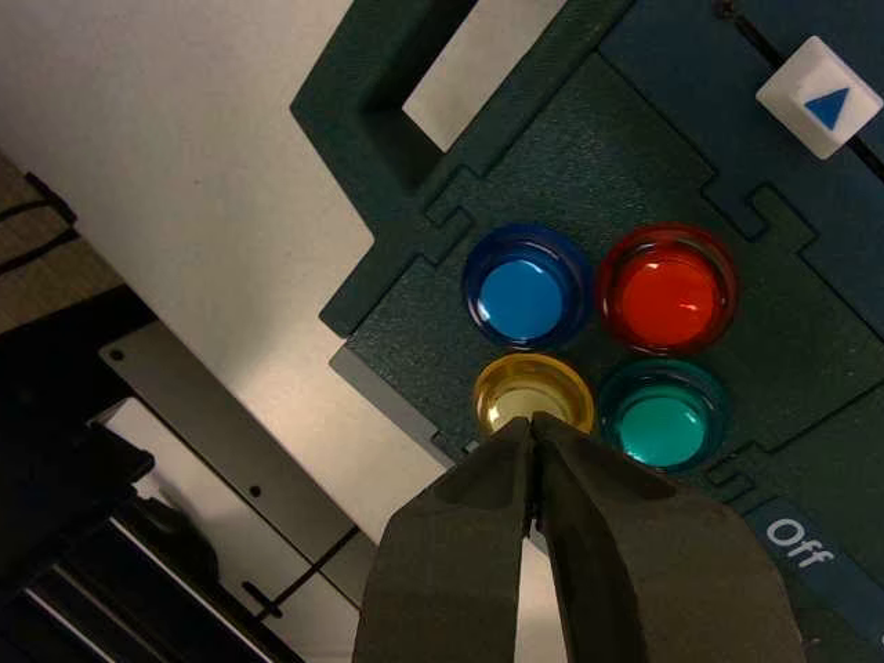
> Before the grasp: does the orange-red button near (666, 294) fit within a 6 cm grip aperture? Write 1 for yes and 0 for no.
1
> Would you say the orange-red button near (666, 294) or the slider is farther from the camera? Reply in plain English.
Of the orange-red button near (666, 294) and the slider, the one with the larger depth is the orange-red button.
> What's the z-distance of the blue button near (524, 297) from the camera? Answer in cm. Reply in plain English.
The blue button near (524, 297) appears at a camera distance of 14.2 cm.
> What is the true 3D distance from the blue button near (524, 297) to the yellow button near (532, 392)? Answer in cm. Reply in plain English.
A straight line from the blue button near (524, 297) to the yellow button near (532, 392) would be 2.6 cm long.
> For this image, determine the depth of the teal button near (663, 417). Answer in cm. Reply in plain English.
Relative to the camera, the teal button near (663, 417) sits at a depth of 14.5 cm.
